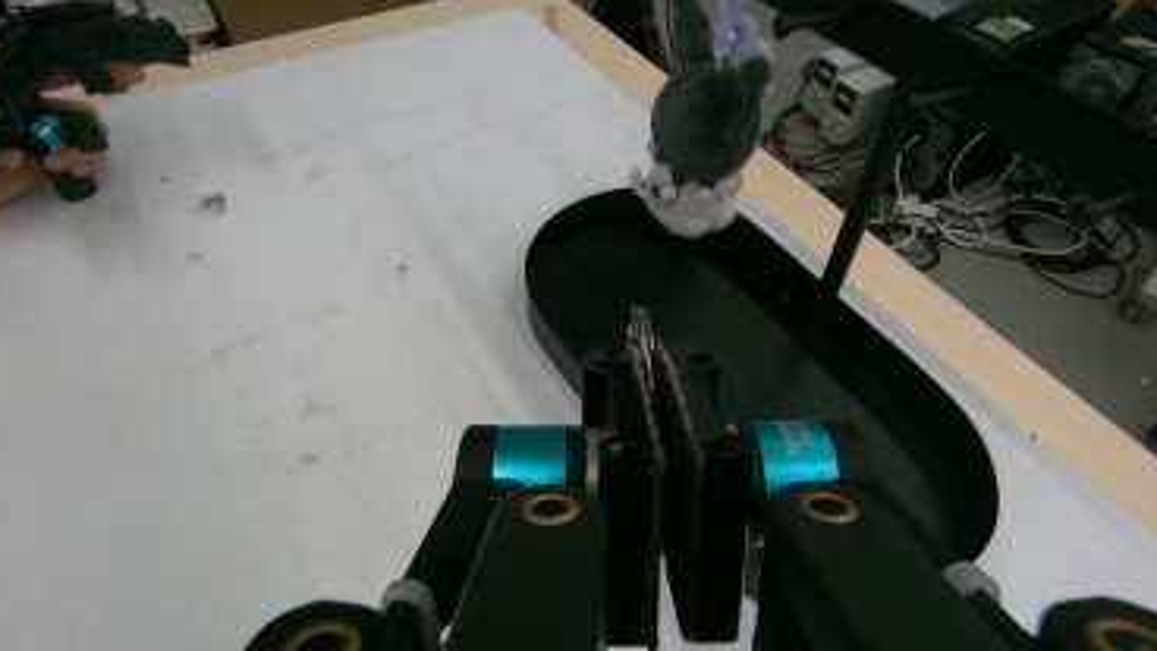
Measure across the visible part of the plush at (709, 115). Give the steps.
True span ≈ 5.7 cm
Opposite edges: (655, 102), (759, 127)
Span in the image = √((759 − 655)² + (127 − 102)²) = 107 px
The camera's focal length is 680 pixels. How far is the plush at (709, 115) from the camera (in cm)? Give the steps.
Distance from the camera = focal length × true span ÷ span in the image = 680 × 5.7 ÷ 107 = 36.2 cm
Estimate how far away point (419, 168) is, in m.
0.506
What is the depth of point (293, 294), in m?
0.423
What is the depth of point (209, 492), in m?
0.339
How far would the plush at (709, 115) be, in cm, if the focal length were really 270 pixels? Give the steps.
Distance from the camera = focal length × true span ÷ span in the image = 270 × 5.7 ÷ 107 = 14.4 cm
